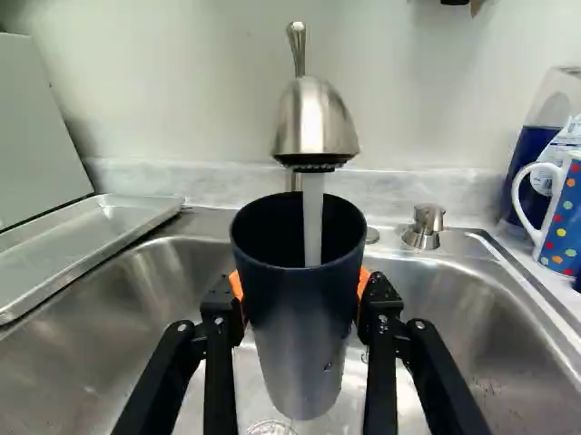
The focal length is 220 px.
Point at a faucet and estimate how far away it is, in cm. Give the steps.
Pixel: (422, 236)
Endpoints: (419, 247), (428, 204)
Apparent span = √((428 - 419)² + (247 - 204)²) = 44 px
Actual span ≈ 6.6 cm
Depth = focal length · actual span / apparent span = 220 · 6.6 / 44 = 33.0 cm
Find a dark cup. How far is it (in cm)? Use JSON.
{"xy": [269, 244], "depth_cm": 15.0}
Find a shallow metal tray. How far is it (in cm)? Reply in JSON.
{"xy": [53, 248], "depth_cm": 35.4}
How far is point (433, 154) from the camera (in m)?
0.382
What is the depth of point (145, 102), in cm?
43.3
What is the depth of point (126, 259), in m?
0.336
